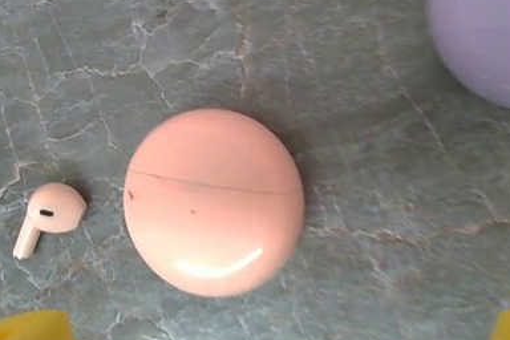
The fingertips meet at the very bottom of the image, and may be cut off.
Compared with the jaws, the round pale pink charging case at pixel (213,191) is off to the left.
Moving straight along its axis, the tool tip reaches the level of the round pale pink charging case at pixel (213,191) after 0.04 m.
